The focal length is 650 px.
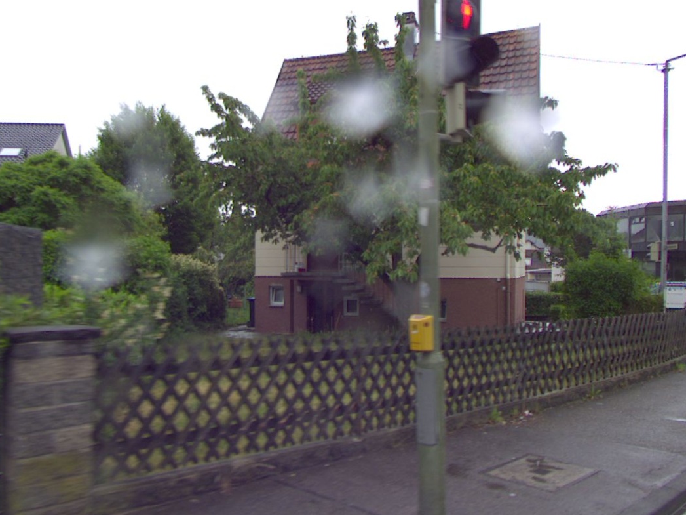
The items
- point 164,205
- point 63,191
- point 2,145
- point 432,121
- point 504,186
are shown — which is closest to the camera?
point 432,121

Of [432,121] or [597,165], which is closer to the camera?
[432,121]

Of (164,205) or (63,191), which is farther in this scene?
(164,205)

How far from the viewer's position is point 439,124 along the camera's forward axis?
400 centimetres

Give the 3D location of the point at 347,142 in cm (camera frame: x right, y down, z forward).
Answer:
(5, -199, 1190)

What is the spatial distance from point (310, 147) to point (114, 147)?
1544 centimetres

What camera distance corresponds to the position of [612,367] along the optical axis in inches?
413

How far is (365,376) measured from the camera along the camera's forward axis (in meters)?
9.25

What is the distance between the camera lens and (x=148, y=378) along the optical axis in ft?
28.3

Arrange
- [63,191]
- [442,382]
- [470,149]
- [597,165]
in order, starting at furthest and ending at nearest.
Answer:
[63,191] → [470,149] → [597,165] → [442,382]

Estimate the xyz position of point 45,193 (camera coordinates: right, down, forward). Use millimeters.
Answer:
(-6864, -1427, 14342)

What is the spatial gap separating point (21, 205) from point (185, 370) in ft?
24.1

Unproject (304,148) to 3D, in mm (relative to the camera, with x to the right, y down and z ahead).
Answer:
(-769, -2057, 12893)

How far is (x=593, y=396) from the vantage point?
829 cm

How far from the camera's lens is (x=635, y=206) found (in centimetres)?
5798

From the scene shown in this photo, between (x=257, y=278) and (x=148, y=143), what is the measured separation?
9.44m

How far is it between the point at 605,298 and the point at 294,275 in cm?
791

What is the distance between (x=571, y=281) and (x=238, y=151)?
9.47 metres

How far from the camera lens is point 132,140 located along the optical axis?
84.2 ft

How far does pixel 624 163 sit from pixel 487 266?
609 centimetres

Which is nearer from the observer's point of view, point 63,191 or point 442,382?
point 442,382

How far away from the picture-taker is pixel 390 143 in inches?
554

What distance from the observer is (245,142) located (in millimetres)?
13610
